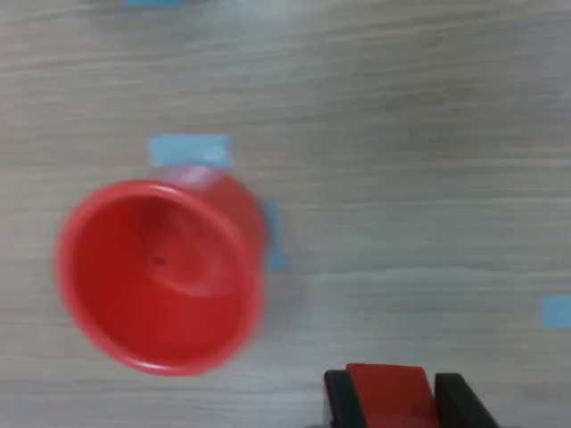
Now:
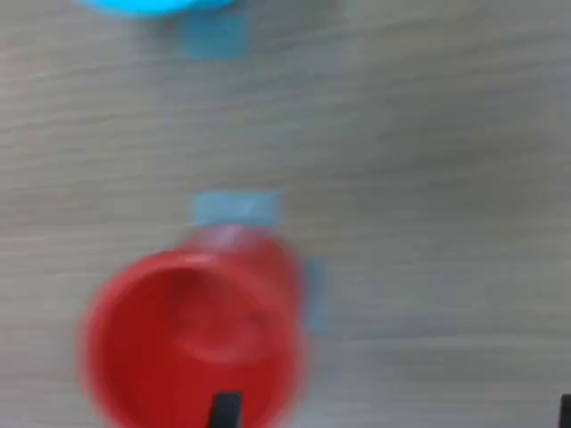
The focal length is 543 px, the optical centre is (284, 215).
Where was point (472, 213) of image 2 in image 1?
[409, 155]
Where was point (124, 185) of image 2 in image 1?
[87, 127]
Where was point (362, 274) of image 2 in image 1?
[310, 213]
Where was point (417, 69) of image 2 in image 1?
[358, 17]
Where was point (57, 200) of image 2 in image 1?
[24, 141]
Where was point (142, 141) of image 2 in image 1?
[102, 84]
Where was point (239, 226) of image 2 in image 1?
[195, 167]
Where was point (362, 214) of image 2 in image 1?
[309, 156]
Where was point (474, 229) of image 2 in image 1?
[411, 170]
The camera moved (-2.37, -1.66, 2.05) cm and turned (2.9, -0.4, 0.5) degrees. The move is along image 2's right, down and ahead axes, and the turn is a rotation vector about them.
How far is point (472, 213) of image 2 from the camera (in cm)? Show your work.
Same point in image 1: (409, 155)
Lens distortion: small
Without the rotation = (409, 155) rotated by (-2.9, 0.4, -0.5) degrees = (412, 182)
Shift in x = 412 - 472 = -60 px
Pixels from centre = 412 - 284 = 128 px
Depth = (focal length * move right - pixels from centre * move ahead) / shift = (543 * (-2.37) - 128 * 2.05) / (-60) = (-1286.91 - 262.4) / (-60) = -1549.31 / (-60) = 25.8 cm
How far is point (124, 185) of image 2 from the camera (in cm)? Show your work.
Same point in image 1: (87, 127)
Lens distortion: small
Without the rotation = (87, 127) rotated by (-2.9, 0.4, -0.5) degrees = (92, 157)
Shift in x = 92 - 124 = -32 px
Pixels from centre = 92 - 284 = -192 px
Depth = (focal length * move right - pixels from centre * move ahead) / shift = (543 * (-2.37) - (-192) * 2.05) / (-32) = (-1286.91 - (-393.6)) / (-32) = -893.31 / (-32) = 27.9 cm
